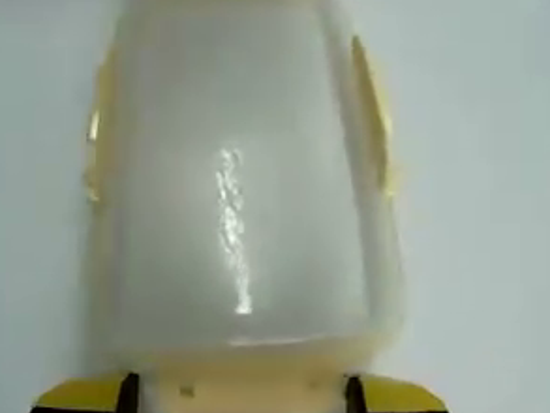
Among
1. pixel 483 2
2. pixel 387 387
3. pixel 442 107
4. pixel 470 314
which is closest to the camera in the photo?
pixel 387 387

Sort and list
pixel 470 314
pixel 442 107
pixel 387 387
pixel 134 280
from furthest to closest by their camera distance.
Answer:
pixel 442 107 → pixel 470 314 → pixel 134 280 → pixel 387 387

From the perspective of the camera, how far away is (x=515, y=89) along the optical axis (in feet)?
0.624

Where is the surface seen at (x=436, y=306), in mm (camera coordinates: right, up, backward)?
(64, -39, -145)

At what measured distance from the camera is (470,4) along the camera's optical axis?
0.211 meters

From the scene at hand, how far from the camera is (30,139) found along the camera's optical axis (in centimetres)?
14.8

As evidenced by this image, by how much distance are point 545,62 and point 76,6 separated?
28.7 cm

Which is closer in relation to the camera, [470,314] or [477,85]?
[470,314]

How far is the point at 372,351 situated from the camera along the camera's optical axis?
0.432 ft

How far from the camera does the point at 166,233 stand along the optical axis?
0.412 feet

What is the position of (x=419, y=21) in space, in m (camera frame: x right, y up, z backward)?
(0.084, 0.102, -0.197)

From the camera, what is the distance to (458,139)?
0.172 metres

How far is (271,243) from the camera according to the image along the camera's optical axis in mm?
127

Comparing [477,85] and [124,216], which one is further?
[477,85]

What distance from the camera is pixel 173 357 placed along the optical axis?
115mm

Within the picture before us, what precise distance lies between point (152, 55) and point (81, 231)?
0.245 feet

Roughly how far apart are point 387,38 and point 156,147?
0.434 feet

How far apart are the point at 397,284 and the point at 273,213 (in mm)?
55

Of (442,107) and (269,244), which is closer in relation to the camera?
(269,244)

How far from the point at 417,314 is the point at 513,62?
6.48 inches

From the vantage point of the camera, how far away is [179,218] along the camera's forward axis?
0.418 ft

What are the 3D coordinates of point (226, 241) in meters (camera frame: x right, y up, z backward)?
(-0.015, -0.011, -0.126)

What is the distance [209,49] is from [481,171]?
0.431ft
